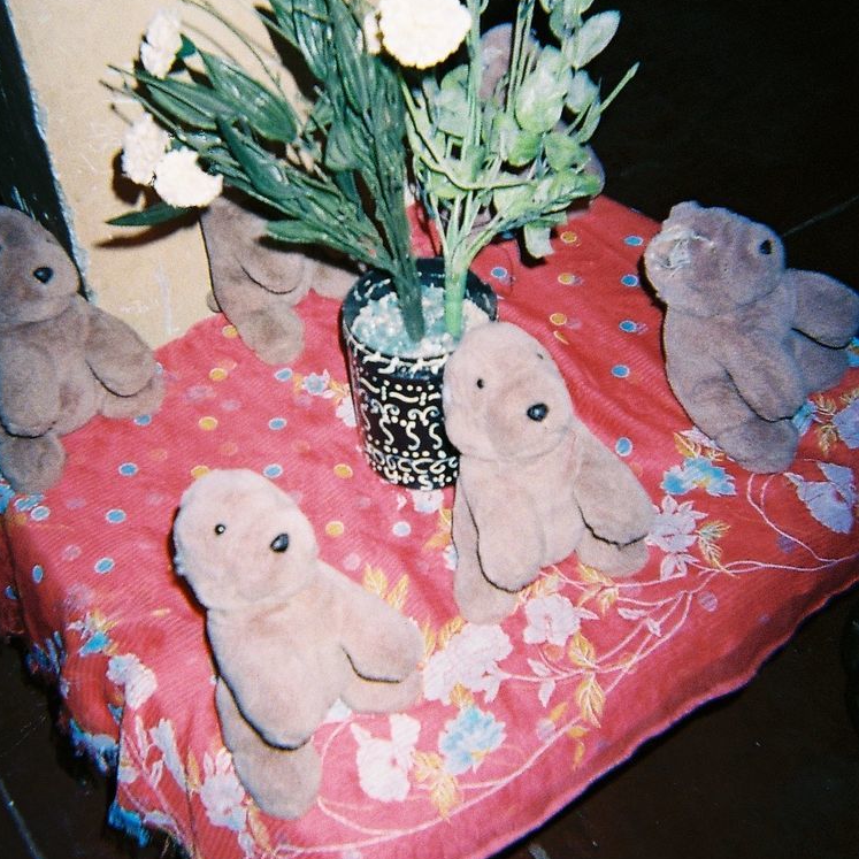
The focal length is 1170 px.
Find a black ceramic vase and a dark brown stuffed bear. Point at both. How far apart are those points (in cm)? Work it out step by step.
Black ceramic vase: at (403, 389), depth ~ 66.1 cm
Dark brown stuffed bear: at (43, 346), depth ~ 72.5 cm
Difference in the image plane ~ 22.2 cm
Depth difference = 72.5 - 66.1 = 6.4 cm
Total distance = sqrt(difference in the image plane**2 + depth difference**2) = sqrt(22.2**2 + 6.4**2) = 23.1 cm
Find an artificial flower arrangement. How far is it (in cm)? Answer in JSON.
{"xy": [395, 79], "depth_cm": 62.3}
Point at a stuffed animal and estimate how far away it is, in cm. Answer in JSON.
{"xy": [284, 635], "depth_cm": 57.1}
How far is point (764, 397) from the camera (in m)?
0.68
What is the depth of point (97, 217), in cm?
79.1
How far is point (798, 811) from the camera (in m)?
0.91
